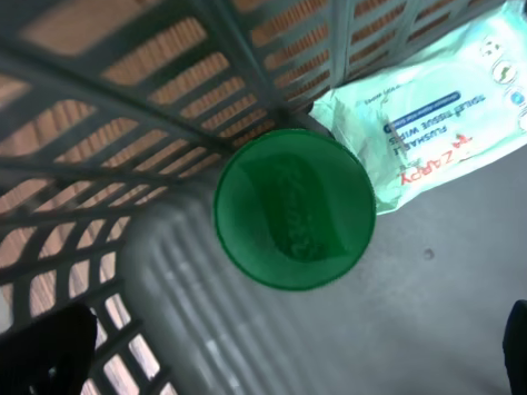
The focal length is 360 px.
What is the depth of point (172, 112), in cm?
13.1
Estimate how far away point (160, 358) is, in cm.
22.8
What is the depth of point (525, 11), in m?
0.198
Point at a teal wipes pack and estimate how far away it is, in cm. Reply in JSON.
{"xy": [429, 118], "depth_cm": 19.5}
